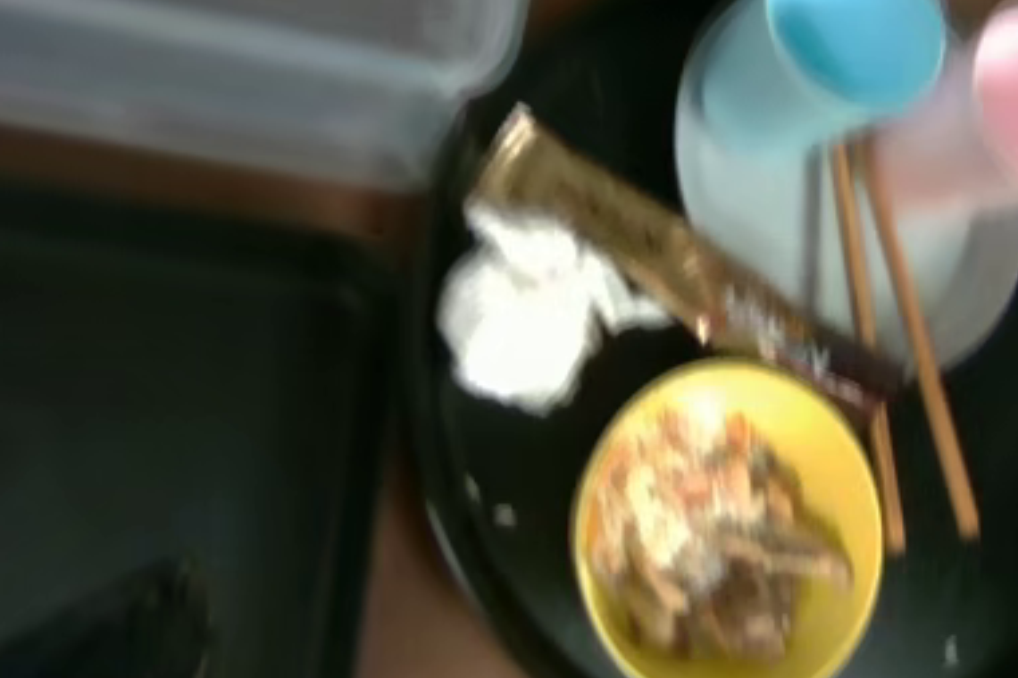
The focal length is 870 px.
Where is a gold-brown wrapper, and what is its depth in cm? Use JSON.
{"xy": [542, 178], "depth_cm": 34.6}
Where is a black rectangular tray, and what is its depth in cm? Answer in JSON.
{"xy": [84, 392], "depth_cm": 29.0}
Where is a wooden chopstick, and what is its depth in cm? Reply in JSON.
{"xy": [858, 272], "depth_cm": 40.1}
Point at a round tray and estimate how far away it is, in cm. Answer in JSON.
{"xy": [947, 676], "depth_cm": 38.0}
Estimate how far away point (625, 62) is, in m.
0.397
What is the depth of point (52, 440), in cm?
28.3
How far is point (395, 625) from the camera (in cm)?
30.9
